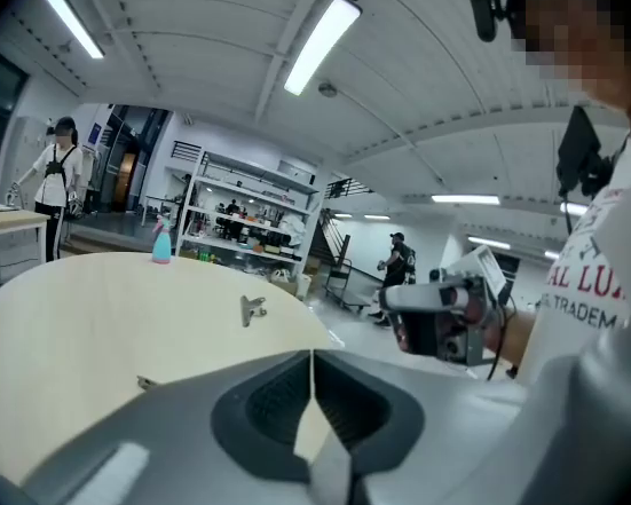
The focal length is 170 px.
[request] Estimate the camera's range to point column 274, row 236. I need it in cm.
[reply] 290.0 centimeters or so.
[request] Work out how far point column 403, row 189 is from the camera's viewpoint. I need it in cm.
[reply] About 399.2 centimeters.
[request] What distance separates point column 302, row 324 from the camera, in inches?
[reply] It's about 20.4 inches away.
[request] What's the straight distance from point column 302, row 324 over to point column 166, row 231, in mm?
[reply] Close to 681 millimeters.
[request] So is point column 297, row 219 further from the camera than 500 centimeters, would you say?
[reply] no
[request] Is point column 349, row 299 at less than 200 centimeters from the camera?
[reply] no
